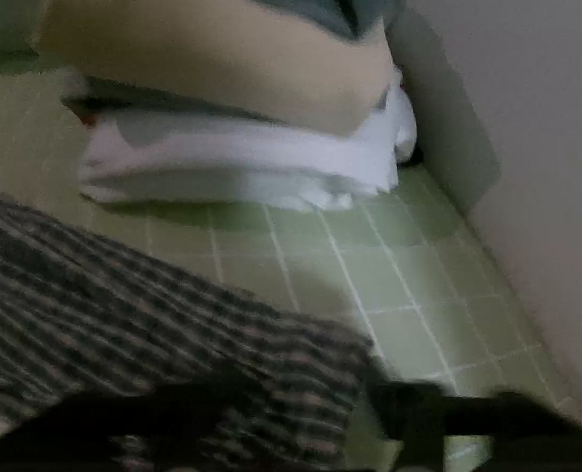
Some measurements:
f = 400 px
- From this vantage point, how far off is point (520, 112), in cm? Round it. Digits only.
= 24
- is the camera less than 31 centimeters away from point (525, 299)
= yes
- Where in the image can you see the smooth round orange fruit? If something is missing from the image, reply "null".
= null
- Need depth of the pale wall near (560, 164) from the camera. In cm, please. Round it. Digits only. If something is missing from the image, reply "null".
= 21
